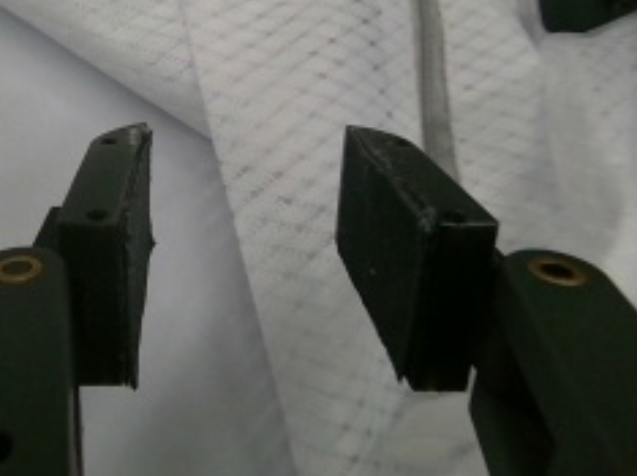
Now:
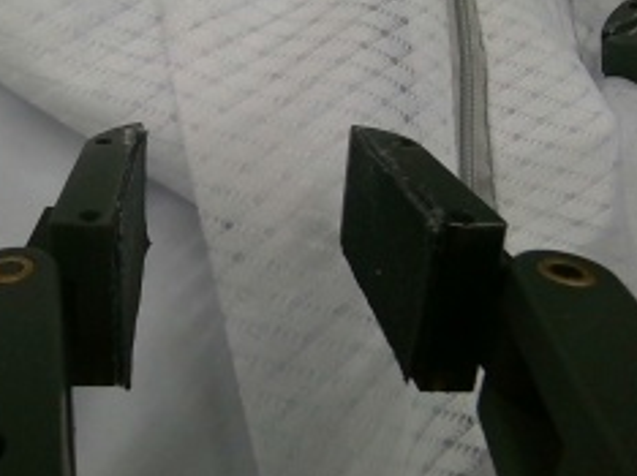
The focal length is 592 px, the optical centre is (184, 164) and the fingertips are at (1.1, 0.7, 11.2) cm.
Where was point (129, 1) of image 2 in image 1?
out of view
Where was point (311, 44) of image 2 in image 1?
[299, 9]
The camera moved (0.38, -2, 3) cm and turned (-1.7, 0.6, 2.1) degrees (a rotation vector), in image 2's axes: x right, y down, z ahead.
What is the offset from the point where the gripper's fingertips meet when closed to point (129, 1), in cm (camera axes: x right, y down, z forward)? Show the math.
Same point in image 1: out of view, so can't triangulate
Depth: about 14.0 cm
Right of the camera = (x - centre x) * depth / focal length = (129 - 184) * 14.0 / 592 = -1.3 cm
Down from the camera = (y - centre y) * depth / focal length = (1 - 164) * 14.0 / 592 = -3.9 cm
From the fingertips = (right, down, depth) - fingertips = (-1.3, -3.9, 14.0) - (1.1, 0.7, 11.2) = (-2.4, -4.6, 2.8) cm
Between the fingers? no
